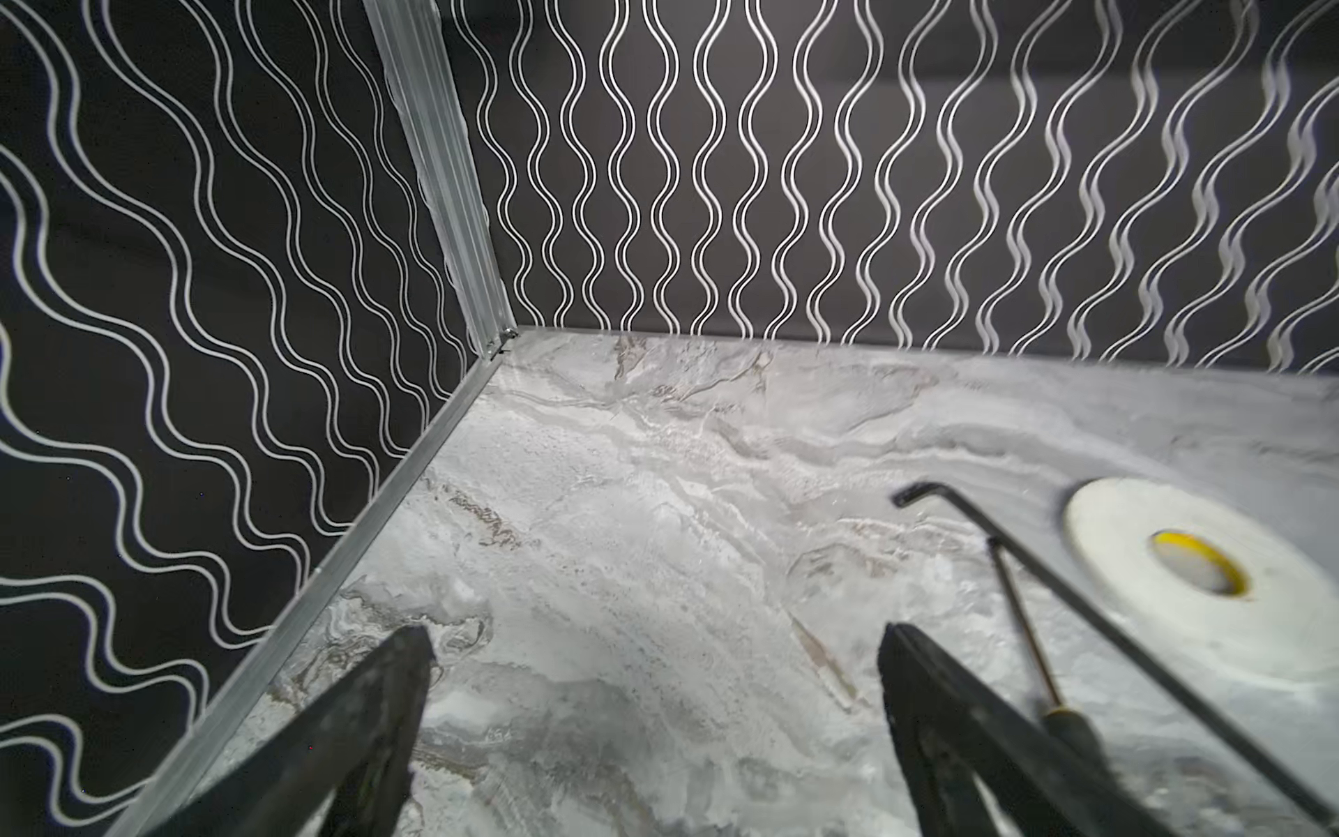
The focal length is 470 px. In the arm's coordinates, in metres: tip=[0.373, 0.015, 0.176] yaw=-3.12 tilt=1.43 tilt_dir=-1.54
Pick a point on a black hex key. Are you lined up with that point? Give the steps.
Black hex key: at (1082, 607)
Going straight down, the gripper lands: below the image
Offset right in the image ≈ 0.233 m
Offset up in the image ≈ 0.097 m
Image right, in the arm's axes = (cos(yaw), sin(yaw)) = (cos(-3.12), sin(-3.12)) = (-1.000, -0.022)
Image up, in the arm's axes = (-sin(yaw), cos(yaw)) = (0.022, -1.000)
Move = offset right × image right + offset up × image up = 0.233 × (-1.000, -0.022) + 0.097 × (0.022, -1.000) = (-0.231, -0.102) m
Goal = tip + move = (0.373, 0.015) + (-0.231, -0.102) = (0.142, -0.087) m
Length of the move = √((-0.231)² + (-0.102)²) = 0.253 m
Lined up (within 0.02 m)? 0.253 ≥ 0.02, so no
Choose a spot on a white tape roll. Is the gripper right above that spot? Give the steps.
White tape roll: at (1188, 572)
Going straight down, the gripper lands: below the image
Offset right in the image ≈ 0.305 m
Offset up in the image ≈ 0.113 m
Image right, in the arm's axes = (cos(yaw), sin(yaw)) = (cos(-3.12), sin(-3.12)) = (-1.000, -0.022)
Image up, in the arm's axes = (-sin(yaw), cos(yaw)) = (0.022, -1.000)
Move = offset right × image right + offset up × image up = 0.305 × (-1.000, -0.022) + 0.113 × (0.022, -1.000) = (-0.303, -0.120) m
Goal = tip + move = (0.373, 0.015) + (-0.303, -0.120) = (0.070, -0.105) m
Length of the move = √((-0.303)² + (-0.120)²) = 0.326 m
Lined up (within 0.02 m)? 0.326 ≥ 0.02, so no
